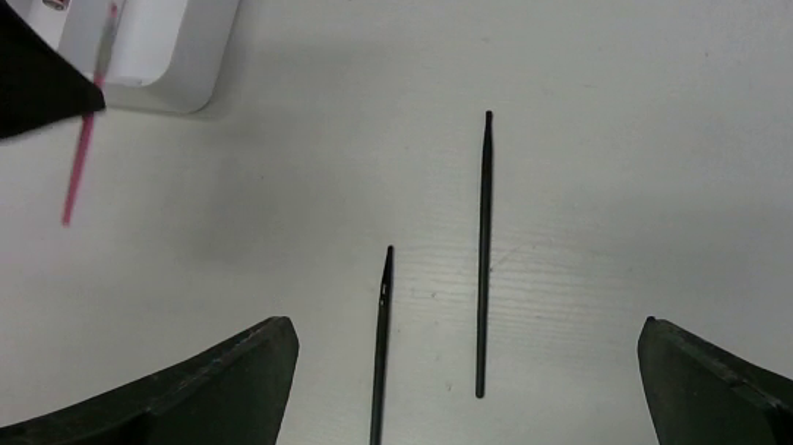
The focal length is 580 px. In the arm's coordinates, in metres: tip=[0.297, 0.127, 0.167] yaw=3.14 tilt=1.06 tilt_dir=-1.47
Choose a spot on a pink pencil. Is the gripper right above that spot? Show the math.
Pink pencil: at (106, 47)
Going straight down, the gripper lands at: (525, 347)
Error right in the picture ≈ -0.283 m
Error up in the picture ≈ 0.206 m
Picture right, in the arm's axes = (cos(yaw), sin(yaw)) = (cos(3.14), sin(3.14)) = (-1.000, 0.002)
Picture up, in the arm's axes = (-sin(yaw), cos(yaw)) = (-0.002, -1.000)
Move = error right · picture right + error up · picture up = -0.283 · (-1.000, 0.002) + 0.206 · (-0.002, -1.000) = (0.283, -0.207) m
Goal = tip + move = (0.297, 0.127) + (0.283, -0.207) = (0.580, -0.080) m
Distance to move = √(0.283² + (-0.207)²) = 0.351 m
Lined up (within 0.02 m)? 0.351 ≥ 0.02, so no
